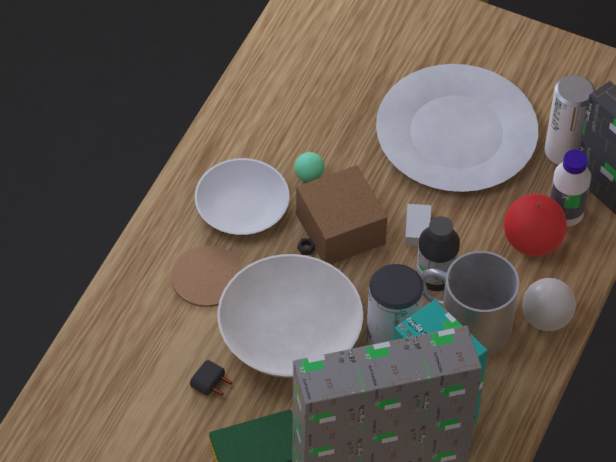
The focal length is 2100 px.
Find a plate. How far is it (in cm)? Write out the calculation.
Position in the image: (456, 127)
Edges: (376, 127), (537, 127)
Span in pixels = 537 - 376 = 161 px
Real span ≈ 21.6 cm
Depth = focal length · real span / span in pixels = 2100 · 21.6 / 161 = 281.7 cm
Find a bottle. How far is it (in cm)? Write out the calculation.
Position in the image: (572, 185)
Edges: (552, 183), (587, 190)
Span in pixels = √((587 - 552)² + (190 - 183)²) = 36 px
Real span ≈ 4.6 cm
Depth = focal length · real span / span in pixels = 2100 · 4.6 / 36 = 268.3 cm
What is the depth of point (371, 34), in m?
2.94
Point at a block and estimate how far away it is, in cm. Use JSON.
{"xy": [416, 222], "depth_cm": 272.9}
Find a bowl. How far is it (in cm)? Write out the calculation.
Position in the image: (242, 196)
Edges: (195, 196), (289, 196)
Span in pixels = 289 - 195 = 94 px
Real span ≈ 12.3 cm
Depth = focal length · real span / span in pixels = 2100 · 12.3 / 94 = 274.8 cm
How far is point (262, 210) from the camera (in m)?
2.75
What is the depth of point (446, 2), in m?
2.97
